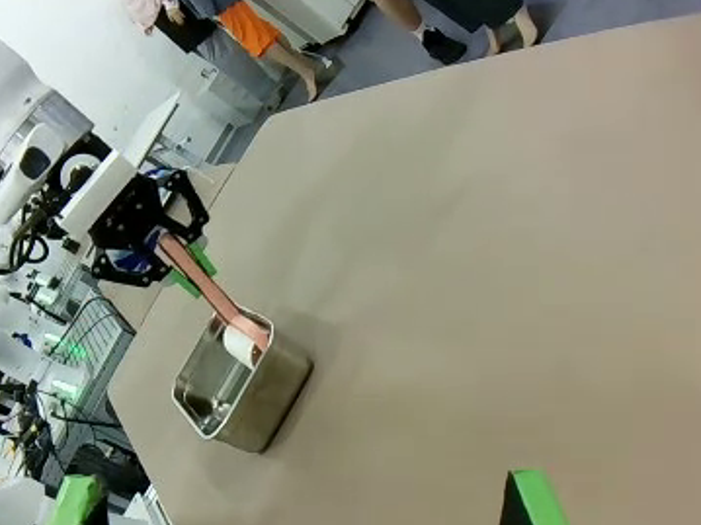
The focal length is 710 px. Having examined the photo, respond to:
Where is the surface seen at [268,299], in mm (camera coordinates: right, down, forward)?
(-97, 44, 839)

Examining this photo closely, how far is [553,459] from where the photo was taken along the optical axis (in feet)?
1.262

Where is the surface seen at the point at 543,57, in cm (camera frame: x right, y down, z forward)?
(18.1, -19.3, 63.1)

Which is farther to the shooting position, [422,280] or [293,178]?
[293,178]

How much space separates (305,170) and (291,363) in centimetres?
39.8

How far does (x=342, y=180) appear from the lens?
0.853m

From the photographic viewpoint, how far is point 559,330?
438 millimetres

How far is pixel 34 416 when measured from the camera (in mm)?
2366

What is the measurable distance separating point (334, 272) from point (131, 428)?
0.458 m

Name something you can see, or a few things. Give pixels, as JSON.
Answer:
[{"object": "pan", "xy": [235, 379]}]

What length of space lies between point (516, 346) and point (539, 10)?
93.96 inches

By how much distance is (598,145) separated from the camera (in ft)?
1.654

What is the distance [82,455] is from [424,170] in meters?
1.763

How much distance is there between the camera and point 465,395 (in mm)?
474

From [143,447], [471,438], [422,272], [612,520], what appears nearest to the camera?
[612,520]

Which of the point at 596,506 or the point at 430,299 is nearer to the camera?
the point at 596,506

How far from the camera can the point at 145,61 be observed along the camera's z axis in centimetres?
445.6

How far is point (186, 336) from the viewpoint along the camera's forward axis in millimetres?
996
